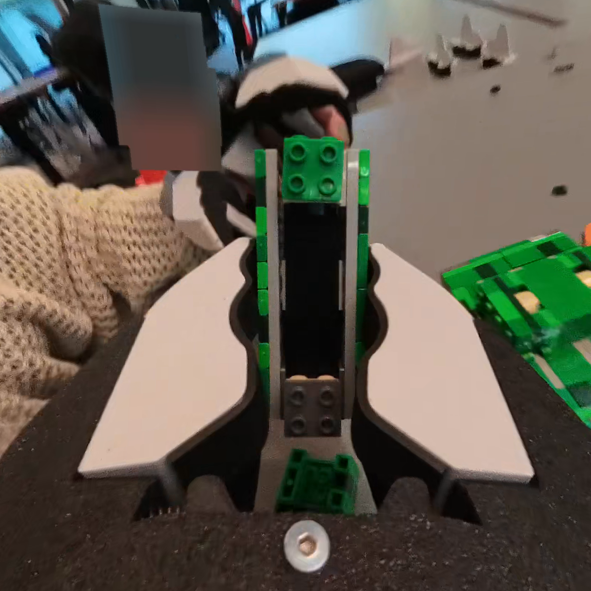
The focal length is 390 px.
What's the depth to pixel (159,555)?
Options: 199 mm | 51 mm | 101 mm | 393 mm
51 mm
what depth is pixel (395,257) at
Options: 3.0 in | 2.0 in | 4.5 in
4.5 in
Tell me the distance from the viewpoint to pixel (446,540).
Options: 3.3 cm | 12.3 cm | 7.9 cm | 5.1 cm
5.1 cm
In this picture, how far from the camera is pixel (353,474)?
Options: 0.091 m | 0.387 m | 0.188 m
0.188 m
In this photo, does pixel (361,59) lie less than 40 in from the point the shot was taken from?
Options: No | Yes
Yes
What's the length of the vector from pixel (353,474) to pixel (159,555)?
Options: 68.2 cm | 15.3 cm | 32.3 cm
15.3 cm
